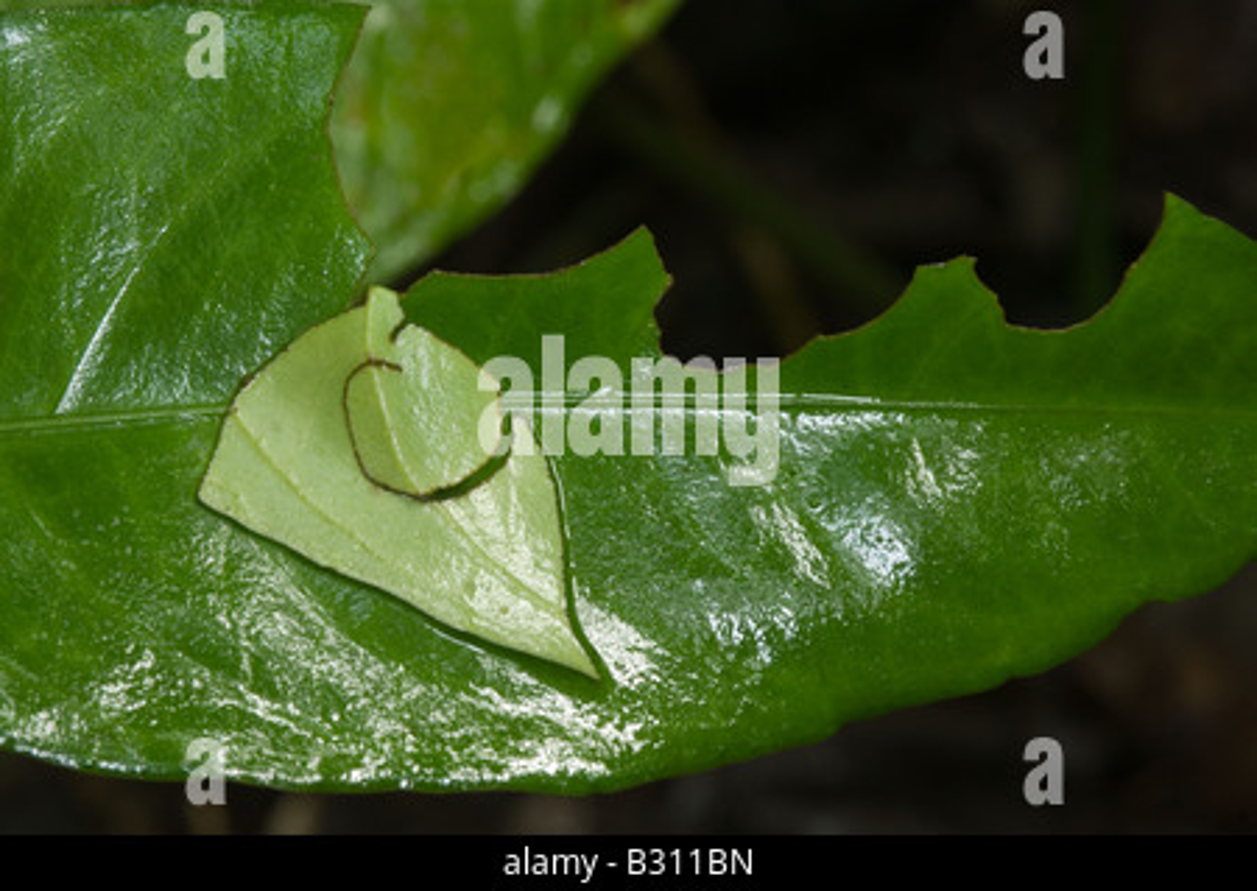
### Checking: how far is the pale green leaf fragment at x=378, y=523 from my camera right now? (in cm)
11.7 cm

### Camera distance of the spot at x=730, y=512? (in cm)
11.9 cm

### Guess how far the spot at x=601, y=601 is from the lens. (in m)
0.118 m

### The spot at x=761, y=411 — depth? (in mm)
119 mm

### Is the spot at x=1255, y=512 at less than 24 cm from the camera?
yes

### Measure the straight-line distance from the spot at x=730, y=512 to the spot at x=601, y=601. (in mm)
9 mm

